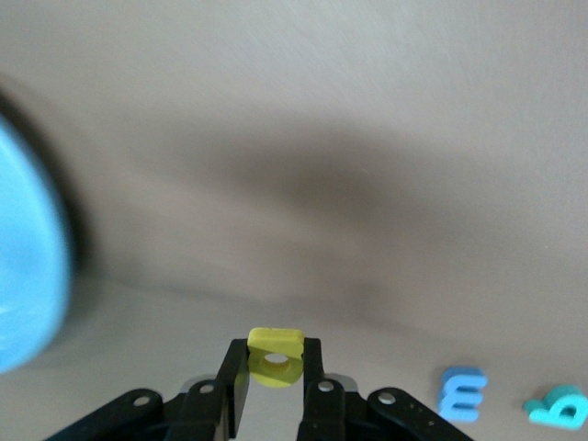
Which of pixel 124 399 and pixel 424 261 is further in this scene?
pixel 424 261

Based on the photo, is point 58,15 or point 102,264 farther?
point 102,264

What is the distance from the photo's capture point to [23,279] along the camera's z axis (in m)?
0.21

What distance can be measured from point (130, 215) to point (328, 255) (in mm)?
113

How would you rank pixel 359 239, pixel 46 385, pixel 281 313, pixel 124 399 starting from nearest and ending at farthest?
pixel 124 399 < pixel 359 239 < pixel 281 313 < pixel 46 385

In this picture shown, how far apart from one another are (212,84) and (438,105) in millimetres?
108

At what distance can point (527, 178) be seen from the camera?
6.86 inches

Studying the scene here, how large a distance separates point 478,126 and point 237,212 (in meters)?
0.13

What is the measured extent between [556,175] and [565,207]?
1.8 cm

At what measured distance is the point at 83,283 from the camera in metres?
0.22

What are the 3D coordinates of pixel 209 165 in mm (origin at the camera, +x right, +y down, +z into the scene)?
(-46, -31, 185)

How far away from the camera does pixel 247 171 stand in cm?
18.5

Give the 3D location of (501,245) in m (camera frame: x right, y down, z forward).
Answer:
(0.108, 0.011, 0.188)

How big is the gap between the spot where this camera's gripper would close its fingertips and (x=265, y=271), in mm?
54

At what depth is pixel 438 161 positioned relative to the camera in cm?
17.5

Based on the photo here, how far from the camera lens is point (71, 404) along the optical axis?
10.09 inches

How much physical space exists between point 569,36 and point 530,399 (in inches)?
8.10

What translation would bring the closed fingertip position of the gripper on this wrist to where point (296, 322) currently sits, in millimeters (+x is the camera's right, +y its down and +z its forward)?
(10, -3, 51)

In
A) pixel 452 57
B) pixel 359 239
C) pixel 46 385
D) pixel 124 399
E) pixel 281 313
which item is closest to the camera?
pixel 124 399

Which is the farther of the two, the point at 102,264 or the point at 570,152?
the point at 102,264

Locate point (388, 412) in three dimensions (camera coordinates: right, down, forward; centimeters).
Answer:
(2.6, 5.4, 10.3)

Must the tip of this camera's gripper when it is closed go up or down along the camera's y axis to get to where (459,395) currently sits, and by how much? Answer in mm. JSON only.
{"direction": "down", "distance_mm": 44}

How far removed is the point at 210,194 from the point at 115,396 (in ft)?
0.56

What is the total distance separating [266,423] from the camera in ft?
0.81

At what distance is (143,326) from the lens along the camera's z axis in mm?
225

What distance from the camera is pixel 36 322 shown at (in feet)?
0.68

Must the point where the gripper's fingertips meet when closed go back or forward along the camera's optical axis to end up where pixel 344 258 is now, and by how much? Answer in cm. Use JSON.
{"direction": "forward", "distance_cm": 3.3}
